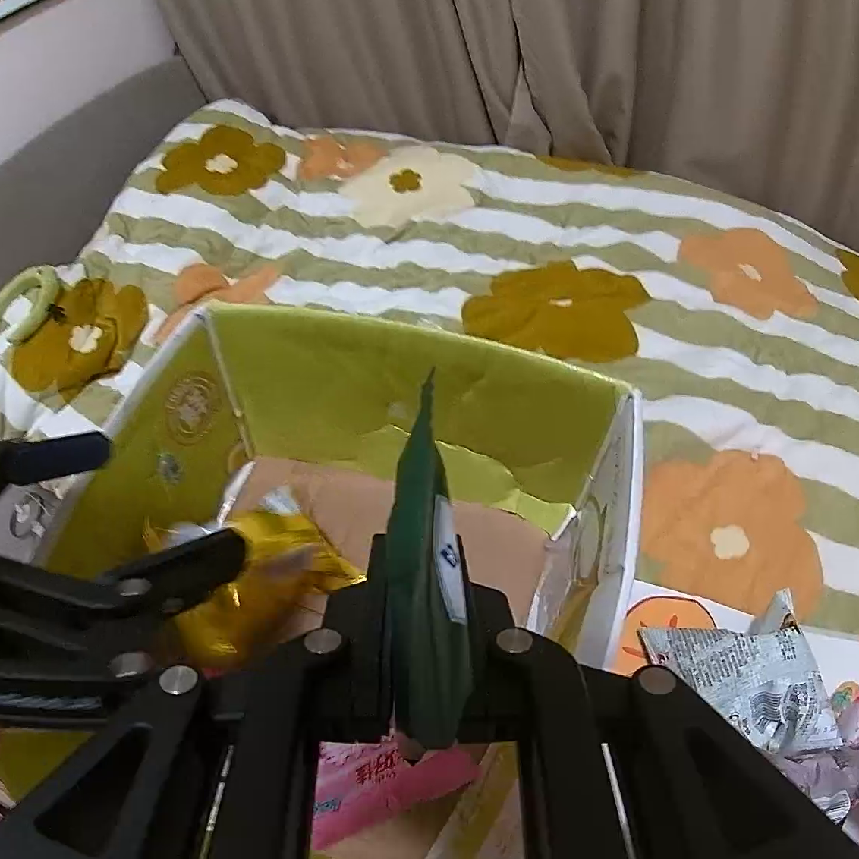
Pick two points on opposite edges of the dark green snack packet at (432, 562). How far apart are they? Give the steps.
Physical size ≈ 1.5 cm
Edges: (386, 566), (460, 560)
Size in the image = sqrt((460 - 386)^2 + (566 - 560)^2) = 74 px
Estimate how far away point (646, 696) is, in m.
0.062
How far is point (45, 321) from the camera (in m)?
0.610
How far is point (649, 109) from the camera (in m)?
0.747
